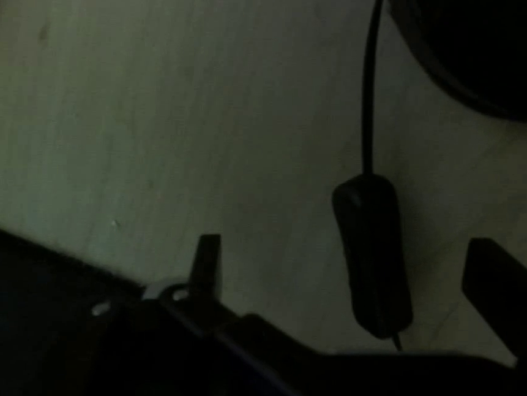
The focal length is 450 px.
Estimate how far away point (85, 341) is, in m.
0.095
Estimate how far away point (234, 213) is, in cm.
16.6
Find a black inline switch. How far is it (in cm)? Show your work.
Pixel: (364, 196)
Endpoints: (359, 175), (391, 337)
Apparent size = sqrt((391 - 359)^2 + (337 - 175)^2) = 165 px
Real size: about 5.9 cm
Distance = focal length * real size / apparent size = 450 * 5.9 / 165 = 16.1 cm
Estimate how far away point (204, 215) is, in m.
0.167
